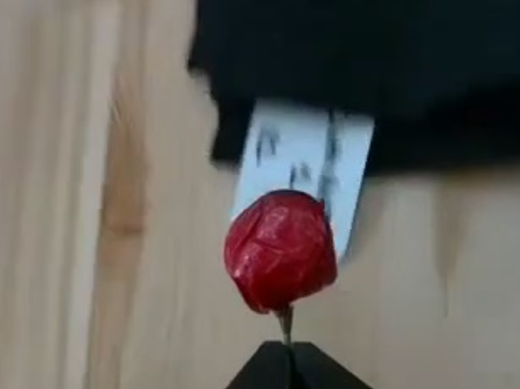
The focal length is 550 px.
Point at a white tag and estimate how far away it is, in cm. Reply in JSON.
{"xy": [303, 155], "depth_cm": 16.1}
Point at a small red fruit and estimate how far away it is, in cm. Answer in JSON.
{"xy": [281, 252], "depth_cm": 9.9}
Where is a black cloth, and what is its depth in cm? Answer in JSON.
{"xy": [498, 41], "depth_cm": 14.2}
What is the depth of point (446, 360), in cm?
14.7
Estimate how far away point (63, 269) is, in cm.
17.9
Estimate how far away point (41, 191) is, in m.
0.186
